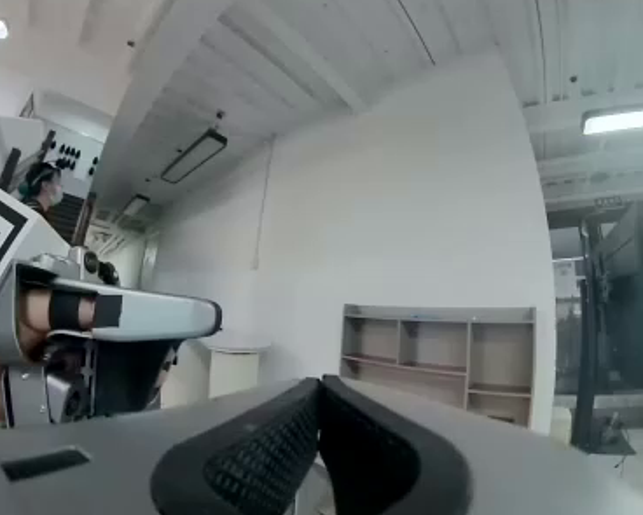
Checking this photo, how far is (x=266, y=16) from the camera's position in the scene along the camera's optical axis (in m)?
1.080

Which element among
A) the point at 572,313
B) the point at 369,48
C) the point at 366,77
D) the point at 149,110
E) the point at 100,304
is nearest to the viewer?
the point at 100,304

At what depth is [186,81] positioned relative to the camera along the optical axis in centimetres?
174.0

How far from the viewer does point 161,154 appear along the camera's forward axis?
275.4 cm

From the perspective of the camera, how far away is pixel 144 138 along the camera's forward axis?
244.0 cm

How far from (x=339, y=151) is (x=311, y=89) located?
0.591 m

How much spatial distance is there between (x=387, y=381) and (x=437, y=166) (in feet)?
3.857

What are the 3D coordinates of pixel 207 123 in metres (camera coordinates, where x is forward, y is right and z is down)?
(2.261, -1.111, -1.289)

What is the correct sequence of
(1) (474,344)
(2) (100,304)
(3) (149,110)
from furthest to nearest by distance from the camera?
(3) (149,110)
(1) (474,344)
(2) (100,304)

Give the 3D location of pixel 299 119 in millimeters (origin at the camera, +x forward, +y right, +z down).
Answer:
(2206, -202, -1246)

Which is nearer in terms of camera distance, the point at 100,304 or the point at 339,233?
the point at 100,304

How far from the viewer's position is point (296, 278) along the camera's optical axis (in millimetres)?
1845

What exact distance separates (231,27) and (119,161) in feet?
7.565

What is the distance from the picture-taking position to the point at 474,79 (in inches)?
48.95

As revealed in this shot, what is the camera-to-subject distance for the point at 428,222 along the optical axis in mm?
1301

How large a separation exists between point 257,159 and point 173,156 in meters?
1.154

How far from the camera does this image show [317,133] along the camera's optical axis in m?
2.044

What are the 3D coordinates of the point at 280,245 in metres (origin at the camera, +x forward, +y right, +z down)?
(2.027, -0.319, -0.095)

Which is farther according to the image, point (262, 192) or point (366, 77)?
point (262, 192)

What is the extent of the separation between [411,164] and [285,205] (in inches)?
41.58

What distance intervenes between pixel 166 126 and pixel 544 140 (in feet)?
12.087

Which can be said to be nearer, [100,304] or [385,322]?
[100,304]

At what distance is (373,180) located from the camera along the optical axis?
158.4 centimetres
